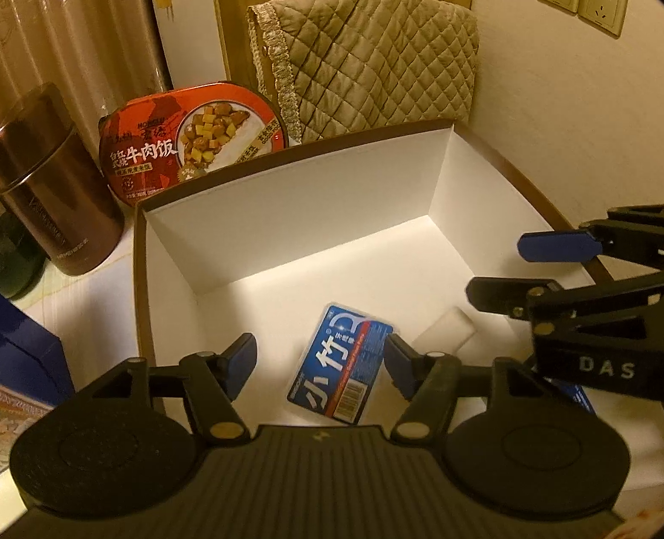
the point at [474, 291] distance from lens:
15.7 centimeters.
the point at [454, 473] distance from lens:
4.7 centimeters.
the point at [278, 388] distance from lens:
21.9 centimeters.
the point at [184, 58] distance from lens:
54.0 centimeters.
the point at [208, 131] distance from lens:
26.6 centimeters.
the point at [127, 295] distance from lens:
26.1 centimeters.
